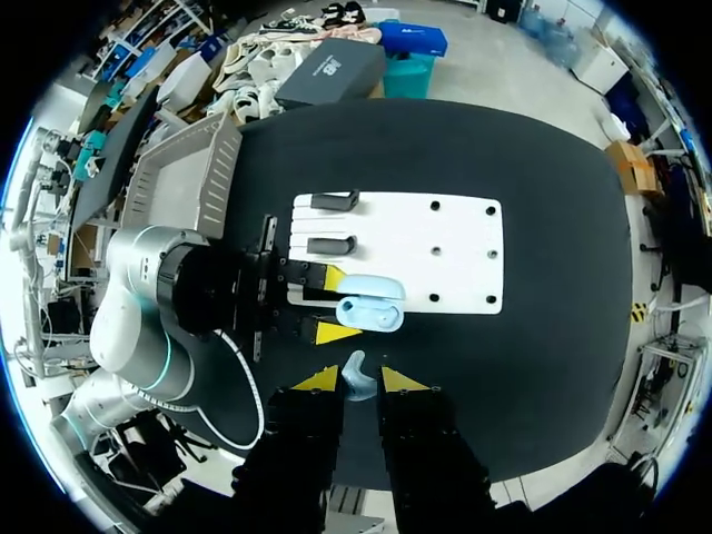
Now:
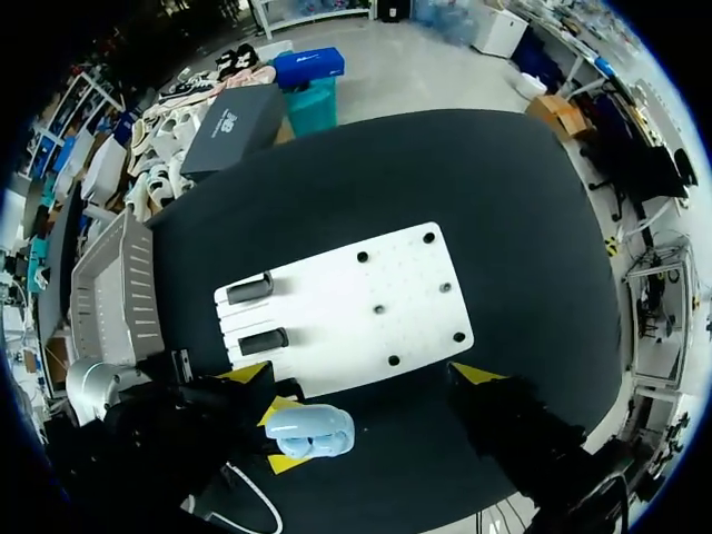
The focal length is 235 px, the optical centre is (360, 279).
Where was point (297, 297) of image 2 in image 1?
[371, 219]
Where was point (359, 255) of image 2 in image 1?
[433, 203]
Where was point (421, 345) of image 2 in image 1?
[460, 293]
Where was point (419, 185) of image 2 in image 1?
[494, 168]
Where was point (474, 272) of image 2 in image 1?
[518, 252]
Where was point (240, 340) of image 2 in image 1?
[310, 240]
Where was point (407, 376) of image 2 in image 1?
[440, 317]
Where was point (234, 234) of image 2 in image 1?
[327, 155]
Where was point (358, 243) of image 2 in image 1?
[434, 194]
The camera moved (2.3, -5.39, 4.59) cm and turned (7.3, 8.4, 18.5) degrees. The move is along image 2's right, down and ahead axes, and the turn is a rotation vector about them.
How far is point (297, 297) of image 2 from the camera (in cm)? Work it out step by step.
Same point in image 1: (371, 219)
Lens distortion: small
With the camera's turn undone = (371, 219) rotated by (-7.3, -8.4, -18.5) degrees = (323, 254)
Shift in y = 254 - 297 = -43 px
Pixels from centre = 254 - 279 = -25 px
Depth = (focal length * move down - pixels from centre * move ahead) / shift = (235 * (-5.39) - (-25) * 4.59) / (-43) = (-1266.65 - (-114.75)) / (-43) = -1151.9 / (-43) = 26.8 cm
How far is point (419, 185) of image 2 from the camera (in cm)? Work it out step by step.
Same point in image 1: (494, 168)
Lens distortion: too large to triangulate
Estimated depth ~ 28.3 cm
